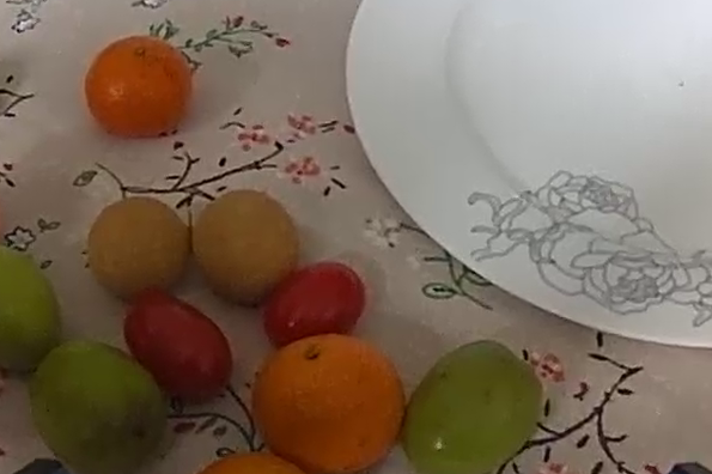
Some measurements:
How wide is the green fruit seen at x=475, y=408, for grasping purposes?
approximately 34 millimetres
depth of the white plate seen at x=649, y=105
approximately 271 millimetres
Between the green fruit seen at x=475, y=408 and the white plate seen at x=649, y=105, how far is it?
approximately 133 millimetres
